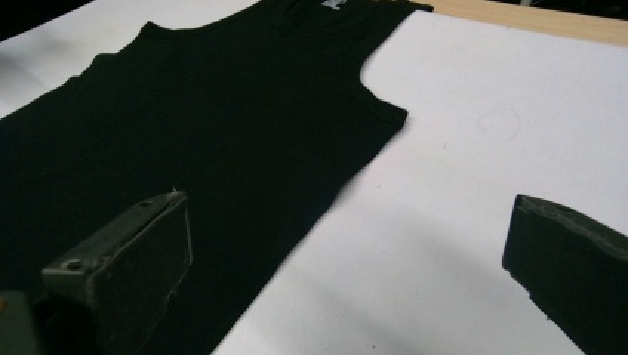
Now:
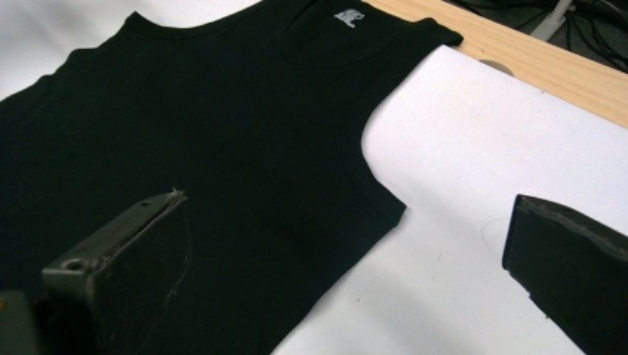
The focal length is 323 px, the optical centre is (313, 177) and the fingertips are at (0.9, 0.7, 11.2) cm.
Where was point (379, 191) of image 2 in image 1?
[382, 106]
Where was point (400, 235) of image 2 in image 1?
[407, 135]
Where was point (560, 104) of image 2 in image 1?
[525, 33]
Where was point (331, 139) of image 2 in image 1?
[333, 79]
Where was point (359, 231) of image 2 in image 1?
[369, 135]
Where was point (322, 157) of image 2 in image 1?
[327, 91]
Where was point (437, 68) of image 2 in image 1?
[416, 25]
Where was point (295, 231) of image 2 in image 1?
[312, 143]
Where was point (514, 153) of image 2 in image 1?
[493, 69]
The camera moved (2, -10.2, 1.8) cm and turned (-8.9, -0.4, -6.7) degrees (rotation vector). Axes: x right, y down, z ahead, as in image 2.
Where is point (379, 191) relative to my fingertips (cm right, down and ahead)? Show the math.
Match in image 1: (382, 106)
Lens distortion: small
Corrected for the turn = (382, 106) rotated by (8.9, 0.4, 6.7) degrees = (399, 60)
Disparity in y = 60 − 191 = -131 px
Pixels from centre = 60 − 177 = -117 px
Depth = (focal length × move down − pixels from centre × move ahead) ÷ disparity = (323 × (-10.2) − (-117) × 1.8) ÷ (-131) = (-3294.6 − (-210.6)) ÷ (-131) = -3084 ÷ (-131) = 23.5 cm
Right of the camera = (x − centre x) × depth ÷ focal length = (379 − 313) × 23.5 ÷ 323 = 4.8 cm
Down from the camera = (y − centre y) × depth ÷ focal length = (191 − 177) × 23.5 ÷ 323 = 1.0 cm
From the fingertips = (right, down, depth) − fingertips = (4.8, 1.0, 23.5) − (0.9, 0.7, 11.2) = (3.9, 0.3, 12.3) cm
Would the fingertips close on that exact spot? no
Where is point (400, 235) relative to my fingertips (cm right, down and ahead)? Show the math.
Match in image 1: (407, 135)
Lens distortion: small
Corrected for the turn = (407, 135) rotated by (8.9, 0.4, 6.7) degrees = (420, 94)
Disparity in y = 94 − 235 = -141 px
Pixels from centre = 94 − 177 = -83 px
Depth = (focal length × move down − pixels from centre × move ahead) ÷ disparity = (323 × (-10.2) − (-83) × 1.8) ÷ (-141) = (-3294.6 − (-149.4)) ÷ (-141) = -3145.2 ÷ (-141) = 22.3 cm
Right of the camera = (x − centre x) × depth ÷ focal length = (400 − 313) × 22.3 ÷ 323 = 6.0 cm
Down from the camera = (y − centre y) × depth ÷ focal length = (235 − 177) × 22.3 ÷ 323 = 4.0 cm
From the fingertips = (right, down, depth) − fingertips = (6.0, 4.0, 22.3) − (0.9, 0.7, 11.2) = (5.1, 3.3, 11.1) cm
Would the fingertips close on that exact spot? no
